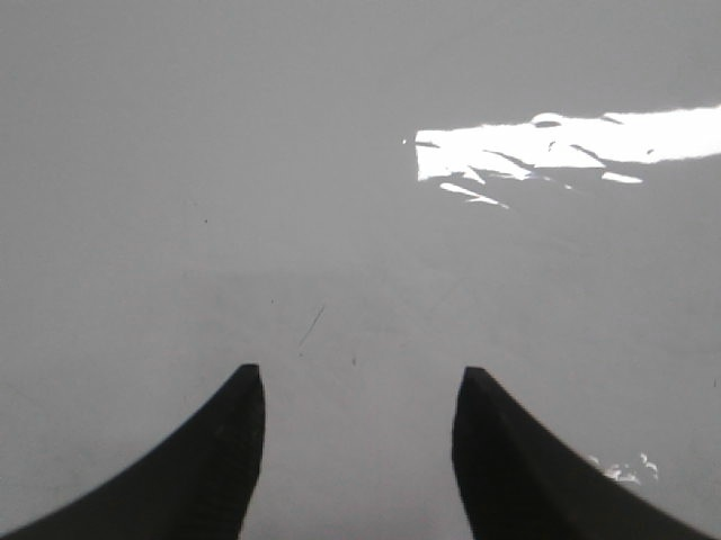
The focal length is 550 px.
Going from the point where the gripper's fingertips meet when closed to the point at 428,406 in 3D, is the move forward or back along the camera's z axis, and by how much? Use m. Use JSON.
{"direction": "forward", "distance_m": 0.092}

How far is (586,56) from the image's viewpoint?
237 mm

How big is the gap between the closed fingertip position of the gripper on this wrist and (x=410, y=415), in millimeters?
98

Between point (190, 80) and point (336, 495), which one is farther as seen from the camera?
point (190, 80)

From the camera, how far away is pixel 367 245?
0.226 meters

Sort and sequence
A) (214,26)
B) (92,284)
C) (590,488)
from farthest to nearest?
(214,26)
(92,284)
(590,488)

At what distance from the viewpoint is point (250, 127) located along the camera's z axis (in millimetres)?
244

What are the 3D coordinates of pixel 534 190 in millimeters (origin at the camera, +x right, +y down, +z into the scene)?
(70, -23, 225)

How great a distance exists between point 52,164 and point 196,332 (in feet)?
0.339

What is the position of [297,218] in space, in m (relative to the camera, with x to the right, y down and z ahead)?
(-0.026, -0.012, 0.232)

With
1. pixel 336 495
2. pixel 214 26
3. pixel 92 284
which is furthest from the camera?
pixel 214 26

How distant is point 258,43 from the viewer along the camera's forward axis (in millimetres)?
254

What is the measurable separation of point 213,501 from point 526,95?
0.207 metres

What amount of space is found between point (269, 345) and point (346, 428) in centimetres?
4.3

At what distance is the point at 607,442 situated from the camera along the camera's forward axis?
0.200m

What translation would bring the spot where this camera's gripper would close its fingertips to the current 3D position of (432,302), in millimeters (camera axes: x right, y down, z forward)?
(28, -12, 102)

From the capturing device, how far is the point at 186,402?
0.696 ft

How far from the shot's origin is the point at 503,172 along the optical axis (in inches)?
8.97

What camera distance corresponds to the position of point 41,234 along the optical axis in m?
0.239

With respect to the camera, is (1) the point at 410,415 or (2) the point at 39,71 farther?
(2) the point at 39,71

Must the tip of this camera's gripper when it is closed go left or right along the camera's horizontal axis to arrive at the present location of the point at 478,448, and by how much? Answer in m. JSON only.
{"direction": "right", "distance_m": 0.021}

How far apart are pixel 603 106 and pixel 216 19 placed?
176 mm

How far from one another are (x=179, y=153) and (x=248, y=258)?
58 mm

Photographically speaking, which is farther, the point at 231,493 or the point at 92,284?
the point at 92,284

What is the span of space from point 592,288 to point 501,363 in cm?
4.5

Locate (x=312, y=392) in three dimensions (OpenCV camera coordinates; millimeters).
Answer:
(-18, 55, 212)

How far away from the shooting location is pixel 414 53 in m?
0.245
